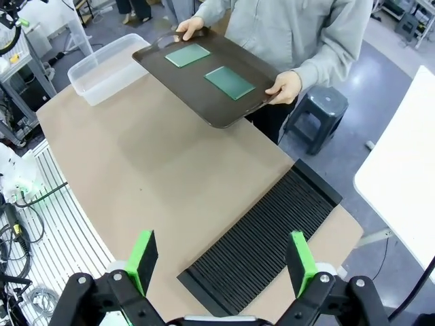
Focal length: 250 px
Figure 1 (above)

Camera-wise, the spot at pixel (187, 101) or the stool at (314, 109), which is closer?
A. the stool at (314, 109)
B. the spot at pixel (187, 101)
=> B
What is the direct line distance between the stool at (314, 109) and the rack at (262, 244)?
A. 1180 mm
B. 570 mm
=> A
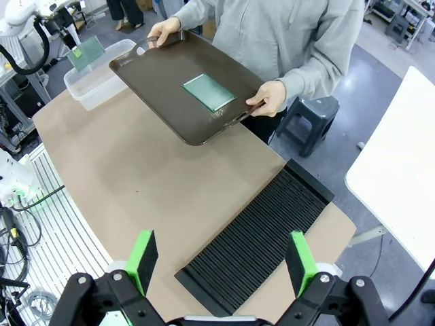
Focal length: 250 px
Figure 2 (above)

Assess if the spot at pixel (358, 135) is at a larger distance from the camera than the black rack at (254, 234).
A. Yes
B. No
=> A
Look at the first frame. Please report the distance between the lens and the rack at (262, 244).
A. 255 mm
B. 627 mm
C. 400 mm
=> B
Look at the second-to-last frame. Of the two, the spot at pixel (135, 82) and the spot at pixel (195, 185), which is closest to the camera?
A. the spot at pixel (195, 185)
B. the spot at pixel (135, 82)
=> A
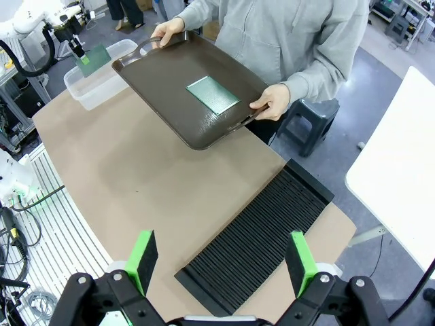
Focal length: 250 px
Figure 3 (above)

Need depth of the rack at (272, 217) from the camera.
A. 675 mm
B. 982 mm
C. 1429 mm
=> A
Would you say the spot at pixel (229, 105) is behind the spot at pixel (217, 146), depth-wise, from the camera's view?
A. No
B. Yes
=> A
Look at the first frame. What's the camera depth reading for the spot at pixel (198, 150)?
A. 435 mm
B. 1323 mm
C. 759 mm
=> C
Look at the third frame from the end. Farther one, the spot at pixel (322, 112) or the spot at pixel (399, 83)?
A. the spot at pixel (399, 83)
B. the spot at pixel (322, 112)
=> A
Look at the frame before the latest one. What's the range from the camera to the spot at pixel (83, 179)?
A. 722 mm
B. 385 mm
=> A
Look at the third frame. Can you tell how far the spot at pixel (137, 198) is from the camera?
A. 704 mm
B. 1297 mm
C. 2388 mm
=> A
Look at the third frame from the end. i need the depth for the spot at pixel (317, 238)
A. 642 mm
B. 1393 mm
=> A
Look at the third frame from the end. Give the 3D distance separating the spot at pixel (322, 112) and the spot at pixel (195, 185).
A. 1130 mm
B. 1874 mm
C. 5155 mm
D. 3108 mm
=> A
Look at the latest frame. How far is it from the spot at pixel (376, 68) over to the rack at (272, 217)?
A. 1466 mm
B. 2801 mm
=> B
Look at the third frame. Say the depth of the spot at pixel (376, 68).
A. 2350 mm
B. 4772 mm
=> A
